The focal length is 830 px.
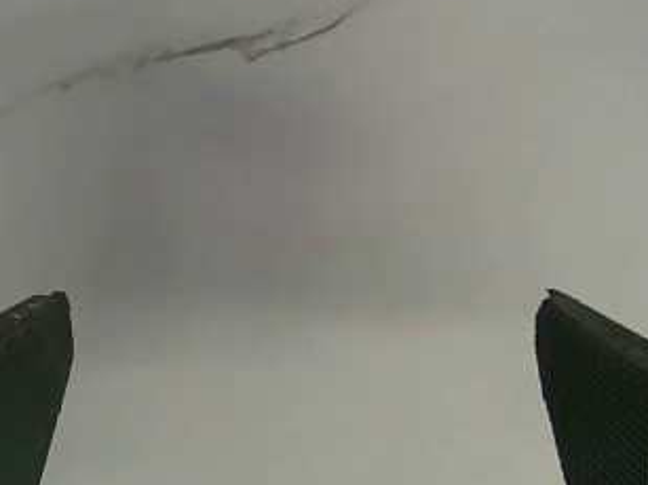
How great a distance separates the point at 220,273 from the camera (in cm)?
21.7

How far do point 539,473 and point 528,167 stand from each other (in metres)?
0.085

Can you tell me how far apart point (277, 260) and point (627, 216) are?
0.342ft

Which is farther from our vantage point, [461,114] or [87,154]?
[461,114]

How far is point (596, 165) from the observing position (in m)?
0.242

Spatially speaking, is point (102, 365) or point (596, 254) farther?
point (596, 254)

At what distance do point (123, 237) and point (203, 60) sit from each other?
52 mm

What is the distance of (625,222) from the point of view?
0.242 meters

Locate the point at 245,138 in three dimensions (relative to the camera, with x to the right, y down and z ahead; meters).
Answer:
(-0.021, -0.028, 0.221)

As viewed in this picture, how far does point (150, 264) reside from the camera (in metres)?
0.213

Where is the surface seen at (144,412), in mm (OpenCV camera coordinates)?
(-46, 43, 210)

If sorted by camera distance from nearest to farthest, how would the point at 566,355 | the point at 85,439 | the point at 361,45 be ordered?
the point at 566,355
the point at 85,439
the point at 361,45

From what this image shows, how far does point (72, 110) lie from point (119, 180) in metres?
0.022

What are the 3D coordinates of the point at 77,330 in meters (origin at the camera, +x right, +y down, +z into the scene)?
(-0.063, 0.022, 0.208)

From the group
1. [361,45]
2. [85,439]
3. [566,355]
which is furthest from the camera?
[361,45]

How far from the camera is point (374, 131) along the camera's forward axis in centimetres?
22.8

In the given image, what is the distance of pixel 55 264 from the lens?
0.208 metres

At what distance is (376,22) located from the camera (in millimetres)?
231

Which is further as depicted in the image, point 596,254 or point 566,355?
point 596,254

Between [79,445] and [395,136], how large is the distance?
116mm

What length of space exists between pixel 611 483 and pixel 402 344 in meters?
0.112

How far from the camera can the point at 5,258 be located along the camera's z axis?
20.6 cm

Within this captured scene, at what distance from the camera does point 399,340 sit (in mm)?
226
